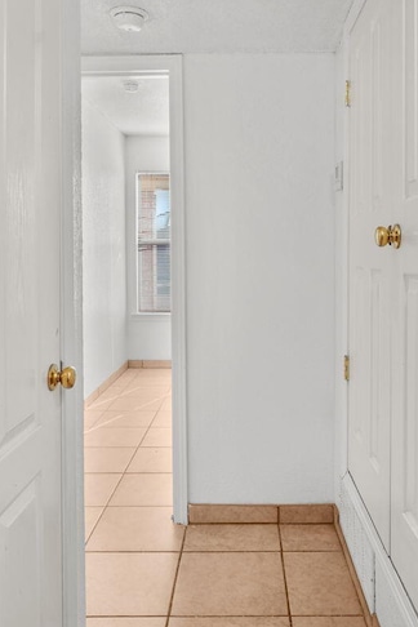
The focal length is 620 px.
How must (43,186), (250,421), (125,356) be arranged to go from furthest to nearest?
1. (125,356)
2. (250,421)
3. (43,186)

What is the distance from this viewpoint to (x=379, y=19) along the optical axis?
1.74 m

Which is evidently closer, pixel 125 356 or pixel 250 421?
pixel 250 421

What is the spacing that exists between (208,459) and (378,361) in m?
1.24

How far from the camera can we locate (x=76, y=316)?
173 cm

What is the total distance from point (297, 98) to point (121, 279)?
13.7ft

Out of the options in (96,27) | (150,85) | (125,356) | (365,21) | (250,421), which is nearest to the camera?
(365,21)

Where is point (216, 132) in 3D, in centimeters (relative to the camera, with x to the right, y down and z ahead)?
(3, -82, 275)

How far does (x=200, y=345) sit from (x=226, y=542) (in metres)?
0.85

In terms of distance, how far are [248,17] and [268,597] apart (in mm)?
2148

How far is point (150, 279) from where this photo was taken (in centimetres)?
693

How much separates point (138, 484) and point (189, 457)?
62 cm

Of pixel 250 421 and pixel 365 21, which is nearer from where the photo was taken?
pixel 365 21

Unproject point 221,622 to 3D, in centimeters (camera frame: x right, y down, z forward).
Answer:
(5, 102, 214)

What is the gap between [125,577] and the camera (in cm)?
246

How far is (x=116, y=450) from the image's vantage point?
4.00m

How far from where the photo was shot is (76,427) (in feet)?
5.81

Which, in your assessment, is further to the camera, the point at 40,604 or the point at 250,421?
the point at 250,421

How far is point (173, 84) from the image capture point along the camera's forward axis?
2729mm

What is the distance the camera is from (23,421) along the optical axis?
1.36m

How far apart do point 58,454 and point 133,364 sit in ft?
17.4

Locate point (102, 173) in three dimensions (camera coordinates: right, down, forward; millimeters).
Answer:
(-971, -1296, 5669)

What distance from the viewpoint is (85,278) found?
5003 mm
